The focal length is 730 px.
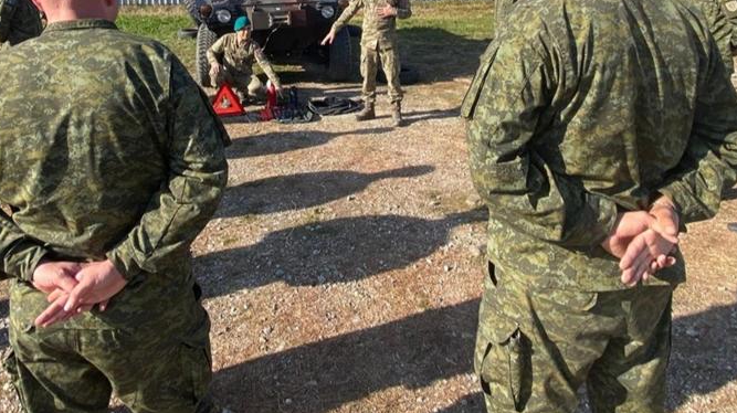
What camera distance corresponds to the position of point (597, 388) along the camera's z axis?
2.06 m

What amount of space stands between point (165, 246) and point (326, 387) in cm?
152

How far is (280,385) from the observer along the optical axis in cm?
314

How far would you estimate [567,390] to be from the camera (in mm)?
1927

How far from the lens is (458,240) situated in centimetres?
458

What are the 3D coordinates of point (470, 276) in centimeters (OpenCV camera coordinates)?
(56, 38, 410)

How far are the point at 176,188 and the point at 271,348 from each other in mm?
1729

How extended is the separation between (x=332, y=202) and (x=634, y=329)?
11.3 ft

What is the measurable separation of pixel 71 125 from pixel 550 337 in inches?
50.5

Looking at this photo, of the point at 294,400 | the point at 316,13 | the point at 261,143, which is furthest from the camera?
the point at 316,13

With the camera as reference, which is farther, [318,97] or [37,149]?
[318,97]

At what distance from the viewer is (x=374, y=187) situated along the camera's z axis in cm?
551

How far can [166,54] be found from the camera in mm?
1851

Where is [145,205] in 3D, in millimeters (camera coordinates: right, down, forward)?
(-577, -3, 1877)

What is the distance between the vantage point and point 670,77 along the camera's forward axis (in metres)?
1.76

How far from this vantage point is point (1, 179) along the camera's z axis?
69.9 inches

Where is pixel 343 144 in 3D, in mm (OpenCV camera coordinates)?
(-233, -573, 6632)

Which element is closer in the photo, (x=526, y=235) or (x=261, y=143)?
(x=526, y=235)

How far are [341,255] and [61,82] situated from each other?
110 inches

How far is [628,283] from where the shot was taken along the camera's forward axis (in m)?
1.76

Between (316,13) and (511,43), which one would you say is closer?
(511,43)

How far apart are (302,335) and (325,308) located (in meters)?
0.27

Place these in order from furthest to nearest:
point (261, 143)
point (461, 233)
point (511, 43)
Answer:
point (261, 143) > point (461, 233) > point (511, 43)
